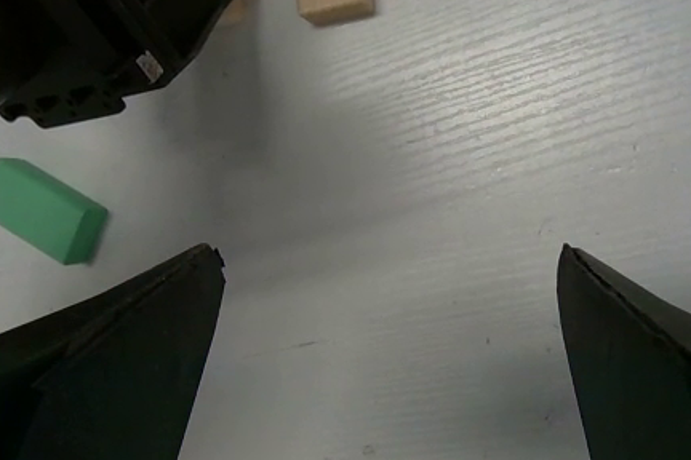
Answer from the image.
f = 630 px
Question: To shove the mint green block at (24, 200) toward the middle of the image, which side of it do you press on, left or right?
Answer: left

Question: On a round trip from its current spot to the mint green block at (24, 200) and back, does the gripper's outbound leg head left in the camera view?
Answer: yes

